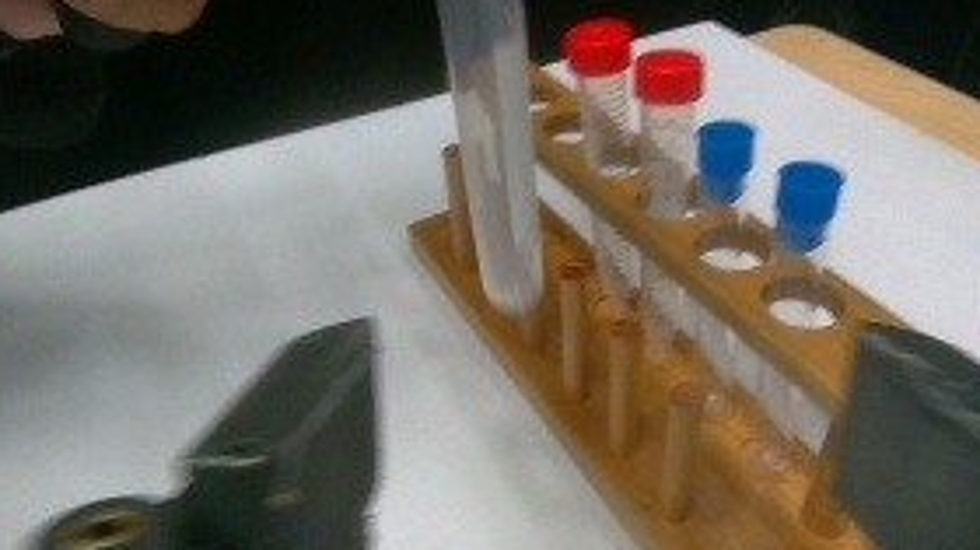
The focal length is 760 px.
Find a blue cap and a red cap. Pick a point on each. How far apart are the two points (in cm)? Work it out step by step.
Blue cap: at (810, 183), depth ~ 19.1 cm
Red cap: at (600, 40), depth ~ 23.6 cm
Gap across the image ~ 7.2 cm
Depth gap = 23.6 - 19.1 = 4.5 cm
Straight-line distance = sqrt(gap across the image**2 + depth gap**2) = sqrt(7.2**2 + 4.5**2) = 8.5 cm
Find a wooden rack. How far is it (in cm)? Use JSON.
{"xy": [750, 537], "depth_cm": 23.8}
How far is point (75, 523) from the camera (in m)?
0.063
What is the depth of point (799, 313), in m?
0.216
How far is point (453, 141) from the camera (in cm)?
45.8
